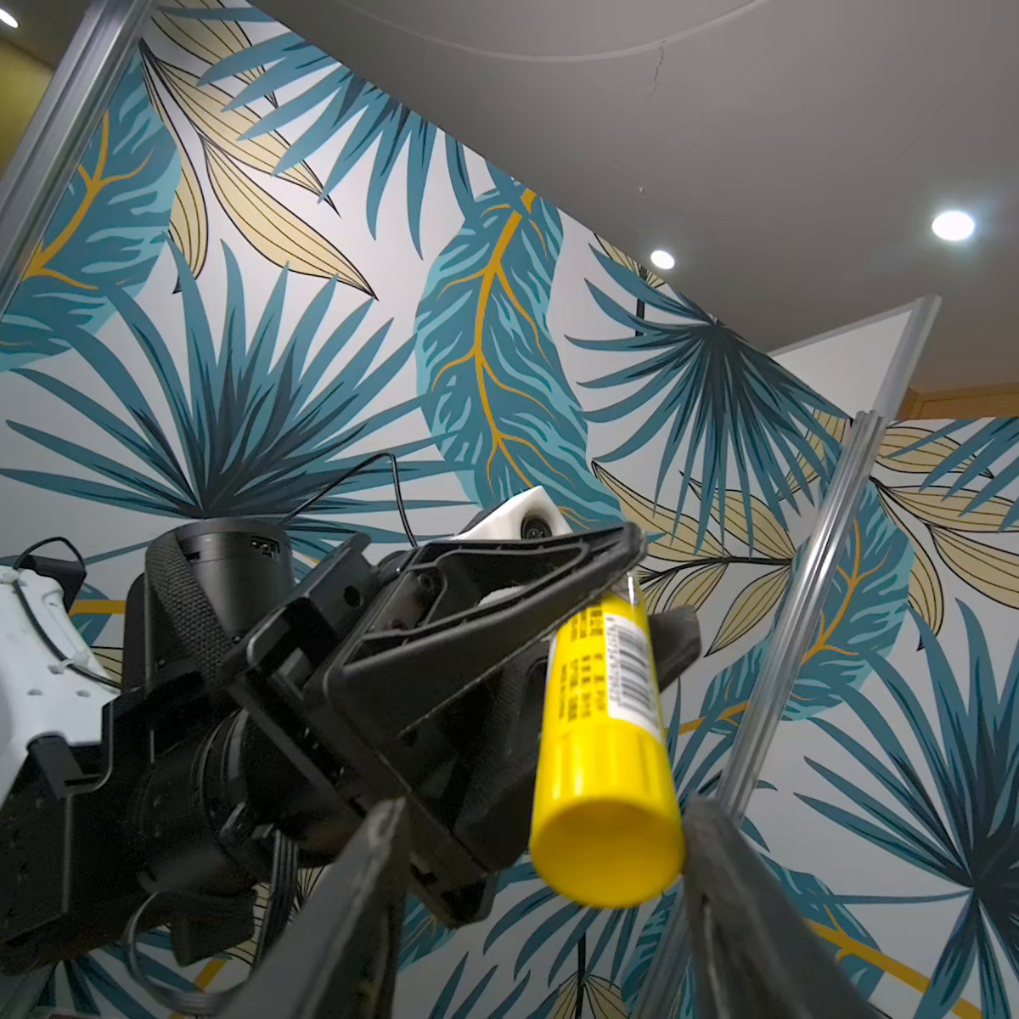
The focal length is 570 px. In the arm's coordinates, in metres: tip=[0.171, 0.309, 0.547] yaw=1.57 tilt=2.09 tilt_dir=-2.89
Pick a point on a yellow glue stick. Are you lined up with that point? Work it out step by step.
Yellow glue stick: pixel (609, 843)
Where the gripper would land if it went straight down: (545, 828)
Error right in the image: about 0.010 m
Error up in the image: about -0.002 m
Image right, in the arm's axes = (cos(yaw), sin(yaw)) = (cos(1.57), sin(1.57)) = (0.001, 1.000)
Image up, in the arm's axes = (-sin(yaw), cos(yaw)) = (-1.000, 0.001)
Move = error right * image right + error up * image up = 0.010 * (0.001, 1.000) + (-0.002) * (-1.000, 0.001) = (0.002, 0.010) m
New position = tip + move = (0.171, 0.309) + (0.002, 0.010) = (0.173, 0.319) m
Distance to move = sqrt(0.002^2 + 0.010^2) = 0.010 m
Lined up (within 0.02 m)? 0.010 < 0.02, so yes
